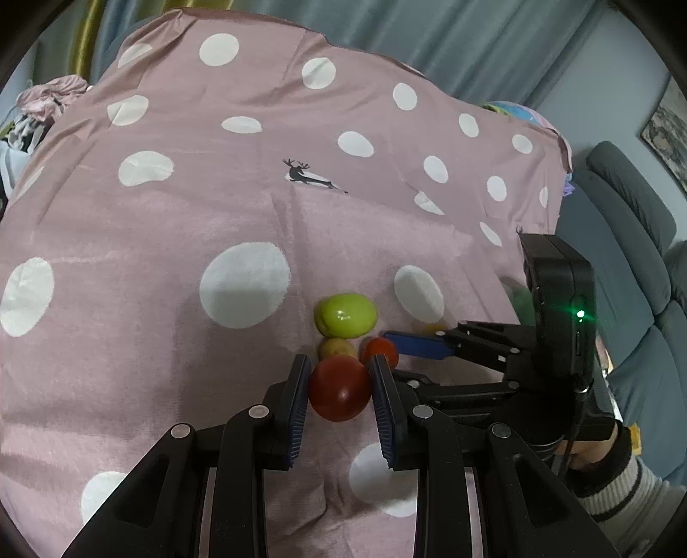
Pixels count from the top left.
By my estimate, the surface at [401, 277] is 27.6 centimeters from the camera.
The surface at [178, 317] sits 15.3 centimeters from the camera.
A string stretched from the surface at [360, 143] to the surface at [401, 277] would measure 29.8 centimeters.
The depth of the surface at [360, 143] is 42.7 centimeters.
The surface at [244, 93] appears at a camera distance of 33.4 centimeters.
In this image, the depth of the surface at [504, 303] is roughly 29.1 centimeters.
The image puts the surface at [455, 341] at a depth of 18.0 centimeters.
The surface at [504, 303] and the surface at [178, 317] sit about 34.6 centimeters from each other.
